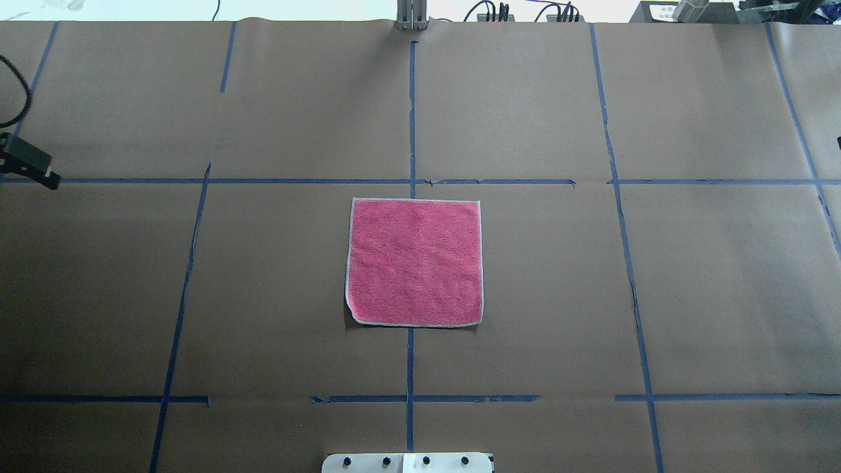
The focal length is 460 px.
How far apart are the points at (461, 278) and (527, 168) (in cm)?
26.3
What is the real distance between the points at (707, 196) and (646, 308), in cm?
27.0
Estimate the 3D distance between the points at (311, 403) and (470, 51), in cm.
78.7
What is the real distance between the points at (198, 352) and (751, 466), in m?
0.918
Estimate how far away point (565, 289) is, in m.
0.823
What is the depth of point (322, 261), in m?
0.841
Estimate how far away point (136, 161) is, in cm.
90.4
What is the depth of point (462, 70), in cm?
98.8
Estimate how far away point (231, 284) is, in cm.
82.2
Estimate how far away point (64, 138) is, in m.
0.929
